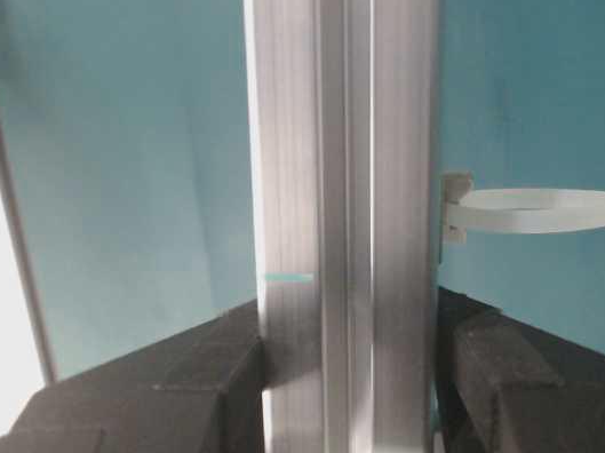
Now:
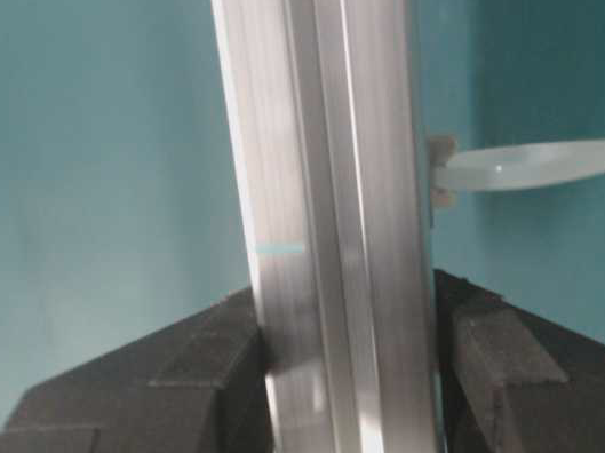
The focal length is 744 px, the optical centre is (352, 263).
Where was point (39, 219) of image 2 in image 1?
[212, 196]
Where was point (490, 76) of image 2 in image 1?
[504, 112]
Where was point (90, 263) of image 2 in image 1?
[242, 227]
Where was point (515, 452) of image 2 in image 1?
on the gripper
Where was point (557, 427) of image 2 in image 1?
on the gripper
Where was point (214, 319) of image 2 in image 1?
on the gripper
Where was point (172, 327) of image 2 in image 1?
on the gripper
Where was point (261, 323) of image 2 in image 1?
on the gripper
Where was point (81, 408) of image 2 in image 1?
on the gripper
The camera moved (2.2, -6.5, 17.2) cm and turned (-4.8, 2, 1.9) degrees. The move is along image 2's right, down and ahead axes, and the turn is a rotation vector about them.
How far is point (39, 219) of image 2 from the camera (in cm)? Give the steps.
In image 1: (212, 196)
Lens distortion: small
Without the rotation = (212, 196) rotated by (4.8, -2, -1.9) degrees = (180, 137)
Disparity in x = 180 - 39 = 141 px
Pixels from centre = 180 - 352 = -172 px
Depth = (focal length * move right - pixels from centre * move ahead) / disparity = (744 * 2.2 - (-172) * 17.2) / 141 = (1636.8 - (-2958.4)) / 141 = 4595.2 / 141 = 32.6 cm
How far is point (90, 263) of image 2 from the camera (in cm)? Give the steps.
In image 1: (242, 227)
Lens distortion: small
Without the rotation = (242, 227) rotated by (4.8, -2, -1.9) degrees = (212, 168)
Disparity in x = 212 - 90 = 122 px
Pixels from centre = 212 - 352 = -140 px
Depth = (focal length * move right - pixels from centre * move ahead) / disparity = (744 * 2.2 - (-140) * 17.2) / 122 = (1636.8 - (-2408)) / 122 = 4044.8 / 122 = 33.2 cm
